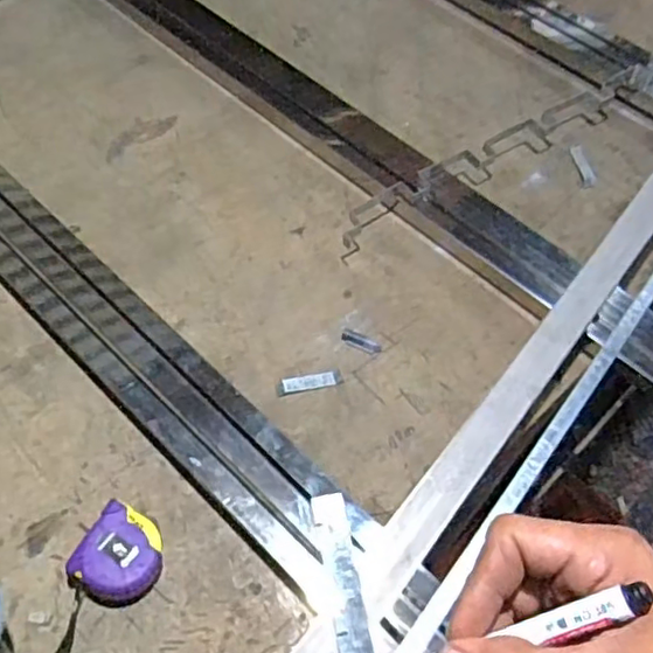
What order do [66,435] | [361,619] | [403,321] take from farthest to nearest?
[403,321], [66,435], [361,619]

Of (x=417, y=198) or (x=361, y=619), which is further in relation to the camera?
(x=417, y=198)

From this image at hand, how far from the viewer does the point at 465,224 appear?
81.7 centimetres

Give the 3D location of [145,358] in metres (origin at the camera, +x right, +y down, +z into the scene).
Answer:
(-0.176, 0.031, 0.689)

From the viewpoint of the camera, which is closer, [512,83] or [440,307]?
[440,307]

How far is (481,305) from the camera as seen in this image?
789 mm

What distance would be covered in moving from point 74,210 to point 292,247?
26.2 centimetres

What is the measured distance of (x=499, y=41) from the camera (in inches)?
40.62

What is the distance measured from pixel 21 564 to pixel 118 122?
0.559 metres

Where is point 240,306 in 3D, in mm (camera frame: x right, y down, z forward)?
(-96, -22, 782)

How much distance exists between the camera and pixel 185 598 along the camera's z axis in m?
0.621

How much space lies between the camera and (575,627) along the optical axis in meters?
0.263

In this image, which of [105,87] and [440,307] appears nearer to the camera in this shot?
[440,307]

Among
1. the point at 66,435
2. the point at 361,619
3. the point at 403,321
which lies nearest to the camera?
the point at 361,619

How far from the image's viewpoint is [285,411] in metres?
0.714

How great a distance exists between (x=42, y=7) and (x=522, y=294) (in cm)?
80.7

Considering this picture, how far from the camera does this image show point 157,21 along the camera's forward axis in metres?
1.030

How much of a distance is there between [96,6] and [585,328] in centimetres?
83.3

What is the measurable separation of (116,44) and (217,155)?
0.266m

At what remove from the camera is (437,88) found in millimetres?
975

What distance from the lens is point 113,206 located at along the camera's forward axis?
843mm

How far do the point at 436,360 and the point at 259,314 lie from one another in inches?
7.79

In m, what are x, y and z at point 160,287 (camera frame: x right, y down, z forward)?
(-0.185, -0.043, 0.789)
